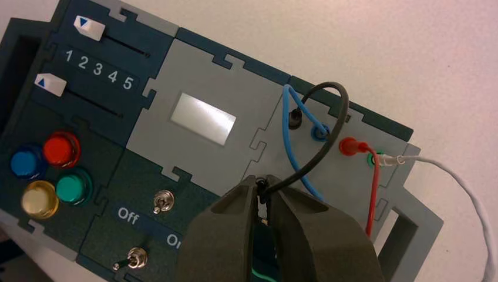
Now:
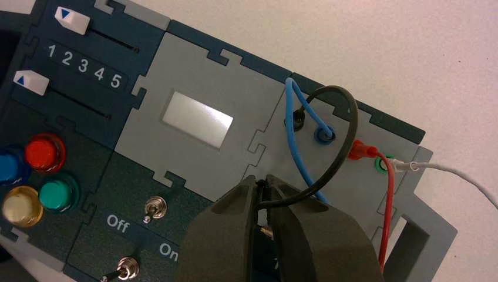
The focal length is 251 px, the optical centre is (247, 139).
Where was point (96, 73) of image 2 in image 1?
[110, 76]
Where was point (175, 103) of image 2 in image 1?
[182, 104]
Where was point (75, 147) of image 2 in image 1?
[89, 144]
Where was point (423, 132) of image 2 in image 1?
[411, 130]
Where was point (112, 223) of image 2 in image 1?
[123, 215]
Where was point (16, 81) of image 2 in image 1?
[37, 83]
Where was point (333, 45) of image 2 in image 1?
[330, 51]
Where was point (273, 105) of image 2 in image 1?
[273, 105]
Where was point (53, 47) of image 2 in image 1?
[70, 52]
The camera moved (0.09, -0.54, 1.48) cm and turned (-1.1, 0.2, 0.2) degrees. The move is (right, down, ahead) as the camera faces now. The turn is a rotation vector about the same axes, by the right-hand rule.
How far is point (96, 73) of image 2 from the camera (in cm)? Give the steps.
Match in image 1: (110, 76)
Lens distortion: small
With the camera's turn undone = (110, 76) rotated by (1.1, -0.2, -0.2) degrees = (108, 71)
Disparity in x = 108 - 96 = 12 px
Pixels from centre = 108 - 247 = -139 px
Depth = (focal length * move right - pixels from centre * move ahead) / disparity = (251 * 0.09 - (-139) * 1.48) / 12 = (22.59 - (-205.72)) / 12 = 228.31 / 12 = 19.0 cm
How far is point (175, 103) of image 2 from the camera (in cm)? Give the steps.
Match in image 1: (182, 104)
Lens distortion: small
With the camera's turn undone = (182, 104) rotated by (1.1, -0.2, -0.2) degrees = (181, 99)
Disparity in x = 181 - 175 = 6 px, too small to triangulate
Depth by eye ≈ 18.7 cm
